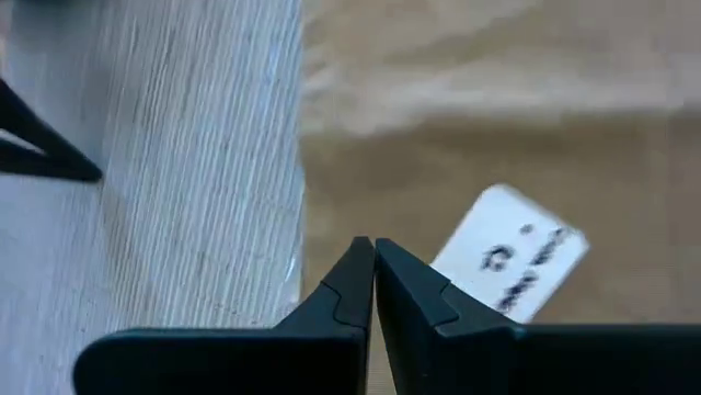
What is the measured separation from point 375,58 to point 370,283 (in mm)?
105

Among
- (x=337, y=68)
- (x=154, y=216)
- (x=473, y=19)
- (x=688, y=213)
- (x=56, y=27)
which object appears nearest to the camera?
(x=688, y=213)

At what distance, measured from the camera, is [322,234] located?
6.13 inches

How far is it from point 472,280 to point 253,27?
0.15 metres

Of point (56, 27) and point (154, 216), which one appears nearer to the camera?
point (154, 216)

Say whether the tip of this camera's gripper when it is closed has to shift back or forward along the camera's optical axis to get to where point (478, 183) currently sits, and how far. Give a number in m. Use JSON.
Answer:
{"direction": "forward", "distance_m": 0.021}

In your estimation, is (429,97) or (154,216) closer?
(429,97)

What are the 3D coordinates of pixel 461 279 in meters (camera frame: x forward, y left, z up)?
(0.132, -0.042, -0.030)

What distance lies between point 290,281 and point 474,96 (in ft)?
0.36

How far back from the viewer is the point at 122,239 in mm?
209

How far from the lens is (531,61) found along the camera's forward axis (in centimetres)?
12.4

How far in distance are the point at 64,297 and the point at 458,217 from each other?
0.25 m

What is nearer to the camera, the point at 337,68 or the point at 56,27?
the point at 337,68

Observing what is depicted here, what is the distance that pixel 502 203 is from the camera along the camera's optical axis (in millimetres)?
127

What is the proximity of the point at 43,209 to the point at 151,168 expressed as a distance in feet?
0.36

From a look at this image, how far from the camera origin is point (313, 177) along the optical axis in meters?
0.16

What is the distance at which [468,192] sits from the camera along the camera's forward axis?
0.431ft

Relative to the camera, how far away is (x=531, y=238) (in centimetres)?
12.3

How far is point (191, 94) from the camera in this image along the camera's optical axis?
0.19 meters

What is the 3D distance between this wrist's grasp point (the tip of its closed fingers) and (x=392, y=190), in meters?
0.04

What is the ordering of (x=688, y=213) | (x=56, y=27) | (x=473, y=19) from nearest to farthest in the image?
(x=688, y=213) < (x=473, y=19) < (x=56, y=27)

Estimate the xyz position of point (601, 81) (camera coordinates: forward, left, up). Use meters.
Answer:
(0.115, -0.083, 0.038)

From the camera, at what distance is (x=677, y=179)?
0.352ft

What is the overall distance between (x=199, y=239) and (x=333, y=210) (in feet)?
0.26

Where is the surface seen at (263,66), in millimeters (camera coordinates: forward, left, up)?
(170, 41, 63)

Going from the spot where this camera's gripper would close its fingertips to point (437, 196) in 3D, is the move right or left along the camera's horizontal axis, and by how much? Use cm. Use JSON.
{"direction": "right", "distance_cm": 2.3}

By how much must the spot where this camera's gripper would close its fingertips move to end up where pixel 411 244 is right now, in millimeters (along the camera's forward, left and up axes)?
(31, -14, 1)
